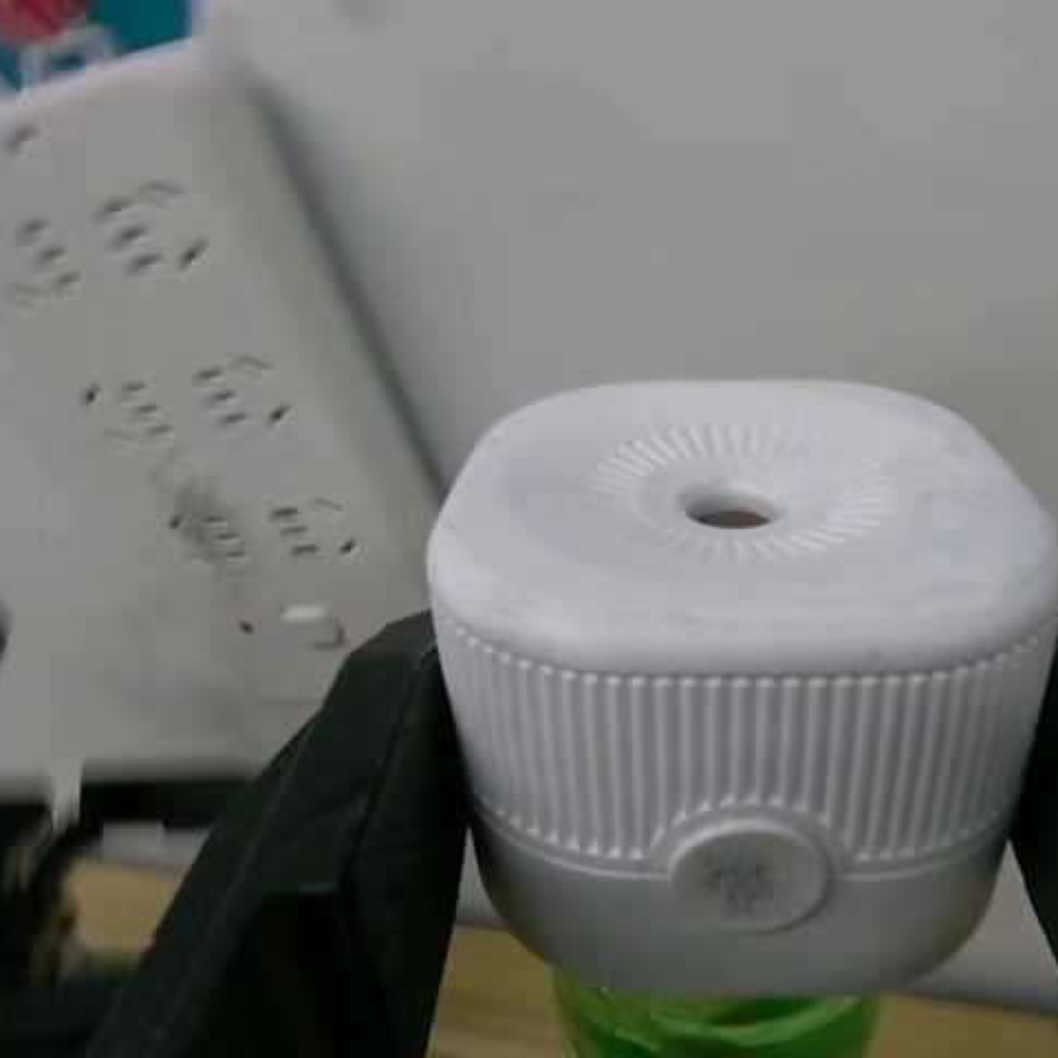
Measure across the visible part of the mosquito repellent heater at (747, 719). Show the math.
Actual span ≈ 4.9 cm
Endpoints: (455, 719), (1037, 719)
Span in pixels = 1037 − 455 = 582 px
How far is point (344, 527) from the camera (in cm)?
24.6
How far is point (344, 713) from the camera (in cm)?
7.0
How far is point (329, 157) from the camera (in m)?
0.205
